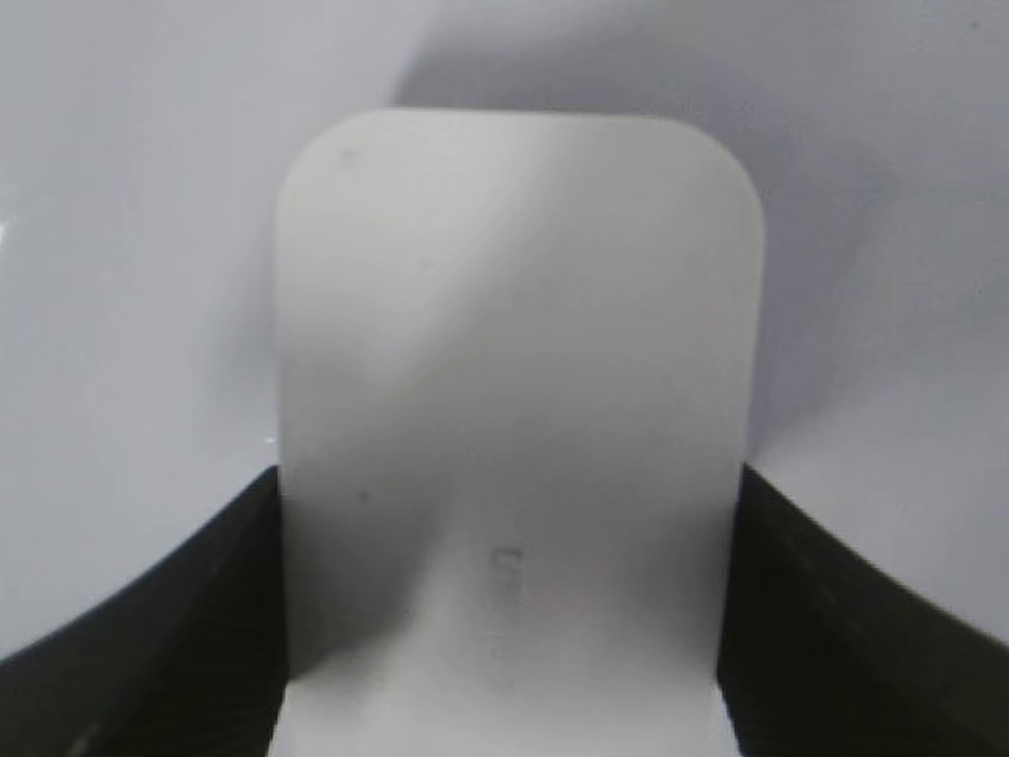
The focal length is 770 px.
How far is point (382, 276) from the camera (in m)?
0.097
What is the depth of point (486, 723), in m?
0.103
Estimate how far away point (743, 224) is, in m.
0.096
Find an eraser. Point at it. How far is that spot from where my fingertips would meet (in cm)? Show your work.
Where the fingertips would meet: at (500, 511), depth: about 12.1 cm
Eraser: at (514, 395), depth: about 9.8 cm
Ahead = object depth - fingertip depth = 9.8 - 12.1 = -2.3 cm
Right of the fingertips: about 0.2 cm
Down from the fingertips: about -2.0 cm
Distance = sqrt(ahead^2 + right^2 + down^2) = sqrt((-2.3)^2 + 0.2^2 + (-2.0)^2) = 3.1 cm
